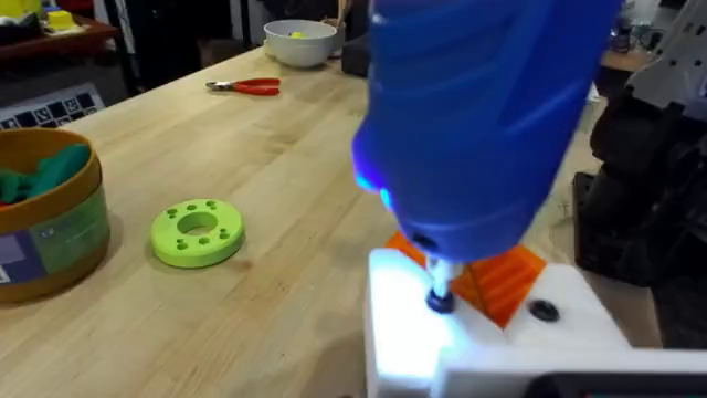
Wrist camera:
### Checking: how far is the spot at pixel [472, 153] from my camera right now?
80 mm

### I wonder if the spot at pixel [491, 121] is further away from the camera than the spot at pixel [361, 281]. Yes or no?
no

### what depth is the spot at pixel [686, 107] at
338 mm

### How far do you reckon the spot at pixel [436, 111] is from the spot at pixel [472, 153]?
11 mm

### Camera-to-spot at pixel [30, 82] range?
2867 mm

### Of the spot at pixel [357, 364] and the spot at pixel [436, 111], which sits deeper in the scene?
the spot at pixel [357, 364]

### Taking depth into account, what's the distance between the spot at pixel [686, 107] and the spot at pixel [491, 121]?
372 mm

